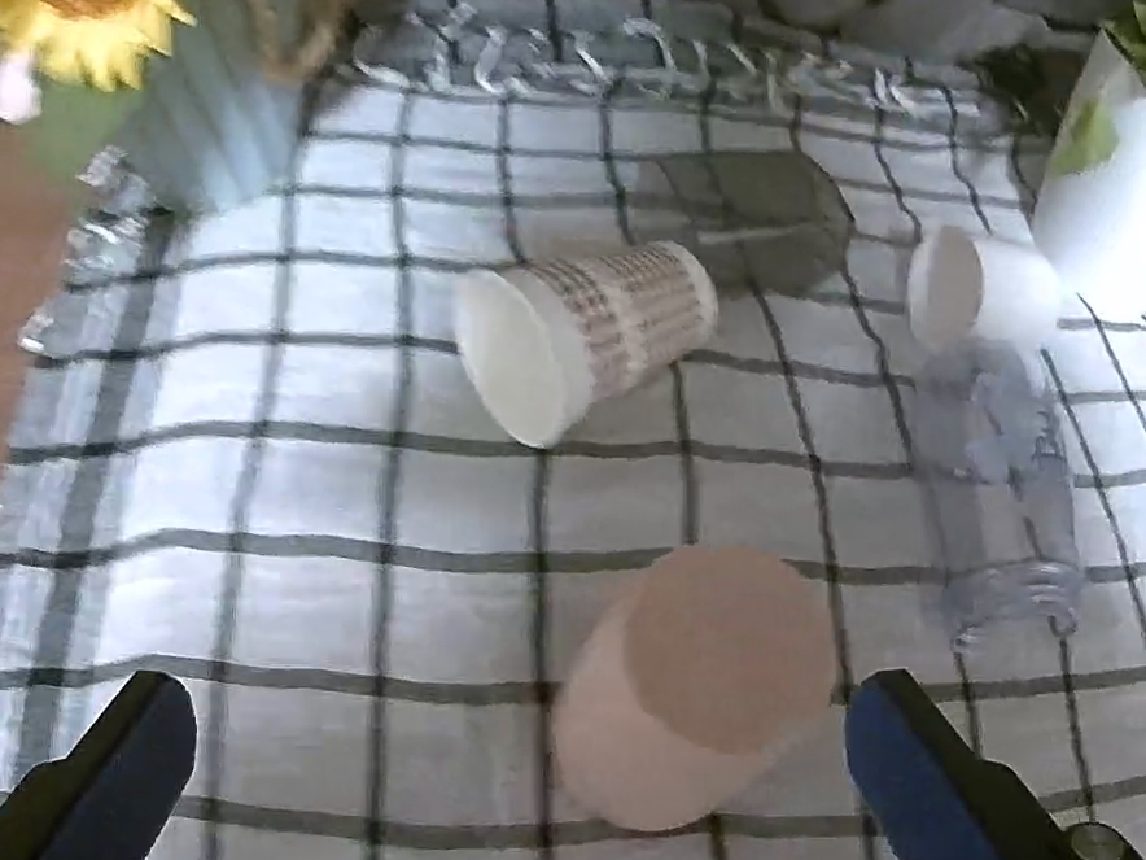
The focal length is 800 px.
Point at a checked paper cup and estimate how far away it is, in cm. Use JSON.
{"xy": [589, 337], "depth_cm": 29.3}
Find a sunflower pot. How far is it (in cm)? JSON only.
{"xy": [193, 117], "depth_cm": 34.0}
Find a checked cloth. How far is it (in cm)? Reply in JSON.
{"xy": [336, 610], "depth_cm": 29.2}
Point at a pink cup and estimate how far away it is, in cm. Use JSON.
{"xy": [692, 707], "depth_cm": 17.7}
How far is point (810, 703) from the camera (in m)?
0.178
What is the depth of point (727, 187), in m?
0.352
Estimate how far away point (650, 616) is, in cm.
18.9
